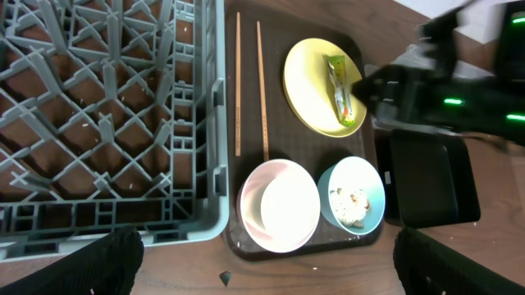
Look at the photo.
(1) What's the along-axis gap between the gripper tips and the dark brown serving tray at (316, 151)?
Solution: Roughly 33.4 centimeters.
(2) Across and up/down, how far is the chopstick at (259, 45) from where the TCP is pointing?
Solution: 0.8 centimeters to the left, 3.1 centimeters up.
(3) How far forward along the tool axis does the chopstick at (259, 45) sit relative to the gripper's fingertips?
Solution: Roughly 39.9 centimeters.
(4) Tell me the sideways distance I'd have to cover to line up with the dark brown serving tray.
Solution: 8.8 centimeters to the right.
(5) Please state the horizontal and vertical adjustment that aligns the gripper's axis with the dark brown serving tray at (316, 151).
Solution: 8.8 centimeters to the right, 13.2 centimeters down.
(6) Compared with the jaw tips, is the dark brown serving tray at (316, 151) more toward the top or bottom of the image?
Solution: Top.
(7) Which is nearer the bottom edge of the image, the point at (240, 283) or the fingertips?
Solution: The point at (240, 283).
